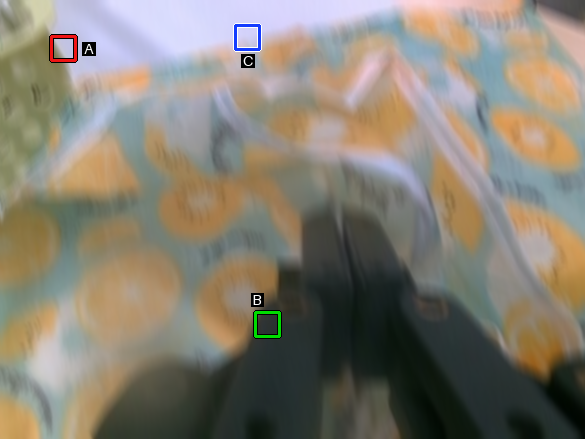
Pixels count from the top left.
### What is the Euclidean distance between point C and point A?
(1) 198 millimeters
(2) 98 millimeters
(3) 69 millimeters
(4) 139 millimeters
4

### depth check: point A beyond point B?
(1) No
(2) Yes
2

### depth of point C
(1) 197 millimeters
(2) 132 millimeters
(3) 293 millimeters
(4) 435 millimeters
3

